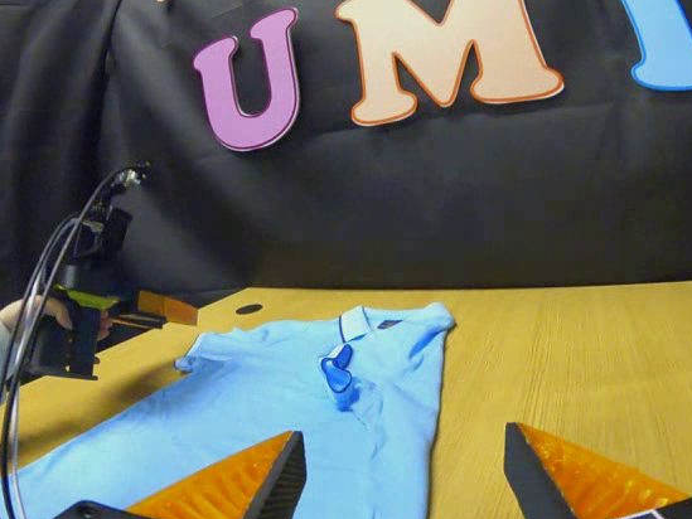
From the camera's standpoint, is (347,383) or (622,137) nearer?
(347,383)

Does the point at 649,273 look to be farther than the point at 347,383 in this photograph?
Yes

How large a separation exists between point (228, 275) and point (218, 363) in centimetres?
45.0

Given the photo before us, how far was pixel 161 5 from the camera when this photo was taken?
821 mm

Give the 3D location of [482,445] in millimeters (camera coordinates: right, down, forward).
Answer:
(108, 177, 289)

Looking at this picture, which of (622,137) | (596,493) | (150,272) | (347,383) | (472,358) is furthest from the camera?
(150,272)

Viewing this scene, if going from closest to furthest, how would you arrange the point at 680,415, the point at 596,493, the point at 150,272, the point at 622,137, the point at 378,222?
the point at 596,493
the point at 680,415
the point at 622,137
the point at 378,222
the point at 150,272

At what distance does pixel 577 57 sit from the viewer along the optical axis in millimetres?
490

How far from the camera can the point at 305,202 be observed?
2.586 feet

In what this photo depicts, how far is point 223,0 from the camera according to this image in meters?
0.738

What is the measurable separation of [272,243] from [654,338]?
2.393 feet

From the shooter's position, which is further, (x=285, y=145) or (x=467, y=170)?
(x=285, y=145)

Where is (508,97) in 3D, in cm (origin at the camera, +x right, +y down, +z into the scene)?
(25.4, -30.1, 56.6)

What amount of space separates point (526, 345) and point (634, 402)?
174 millimetres

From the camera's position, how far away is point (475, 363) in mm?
430

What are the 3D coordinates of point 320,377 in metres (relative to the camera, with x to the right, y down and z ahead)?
(-0.032, 0.156, 0.456)

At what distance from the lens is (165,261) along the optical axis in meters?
0.986

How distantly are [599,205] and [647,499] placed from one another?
0.603 metres

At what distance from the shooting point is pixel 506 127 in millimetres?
582

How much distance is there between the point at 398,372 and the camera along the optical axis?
43.2cm

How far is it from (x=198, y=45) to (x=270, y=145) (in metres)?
0.380

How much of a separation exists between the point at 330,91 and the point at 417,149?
0.213 m

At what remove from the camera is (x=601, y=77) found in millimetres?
481
